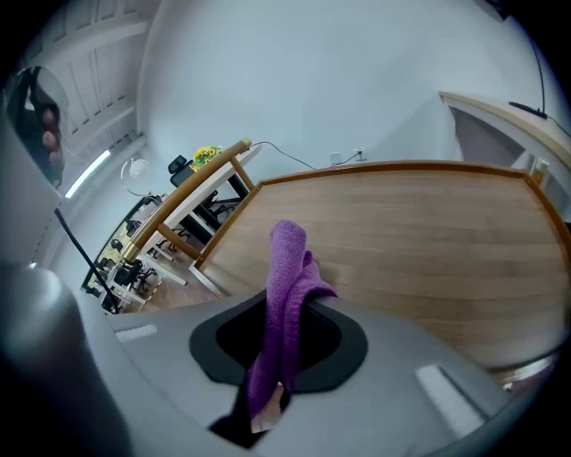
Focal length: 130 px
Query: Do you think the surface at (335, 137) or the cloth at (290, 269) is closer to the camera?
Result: cloth at (290, 269)
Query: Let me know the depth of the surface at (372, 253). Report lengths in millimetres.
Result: 127
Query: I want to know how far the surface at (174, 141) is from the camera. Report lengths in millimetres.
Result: 1674
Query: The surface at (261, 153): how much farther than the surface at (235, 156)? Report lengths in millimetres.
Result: 916
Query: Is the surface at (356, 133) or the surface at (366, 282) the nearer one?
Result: surface at (366, 282)
